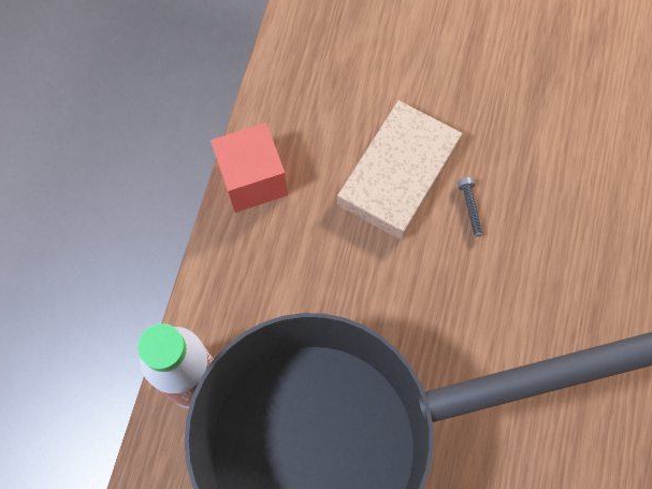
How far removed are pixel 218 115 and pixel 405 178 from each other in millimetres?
1049

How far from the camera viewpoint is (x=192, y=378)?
0.56m

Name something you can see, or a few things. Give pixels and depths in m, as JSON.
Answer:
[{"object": "pot", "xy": [347, 416], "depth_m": 0.644}, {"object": "box", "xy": [399, 169], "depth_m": 0.695}, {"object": "bottle", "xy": [173, 361], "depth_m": 0.530}, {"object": "bolt", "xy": [471, 203], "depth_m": 0.696}]

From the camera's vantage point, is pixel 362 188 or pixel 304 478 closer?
pixel 304 478

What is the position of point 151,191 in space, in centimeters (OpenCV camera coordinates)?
(-34.9, -10.5, 162.3)

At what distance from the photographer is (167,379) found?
0.55 metres

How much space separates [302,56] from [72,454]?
99.0cm

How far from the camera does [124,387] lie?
1.49 metres

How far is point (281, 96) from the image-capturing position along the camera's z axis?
0.74m

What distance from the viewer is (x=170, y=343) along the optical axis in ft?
1.75

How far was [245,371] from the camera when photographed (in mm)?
651

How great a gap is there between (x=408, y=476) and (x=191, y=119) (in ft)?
3.89

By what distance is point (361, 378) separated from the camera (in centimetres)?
65.4

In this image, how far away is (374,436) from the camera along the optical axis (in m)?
0.64

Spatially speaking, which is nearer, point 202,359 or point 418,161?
point 202,359

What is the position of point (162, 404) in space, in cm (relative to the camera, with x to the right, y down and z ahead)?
(-13.2, 12.9, 65.3)

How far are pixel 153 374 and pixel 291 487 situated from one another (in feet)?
0.51

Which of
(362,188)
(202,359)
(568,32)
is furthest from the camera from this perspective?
(568,32)
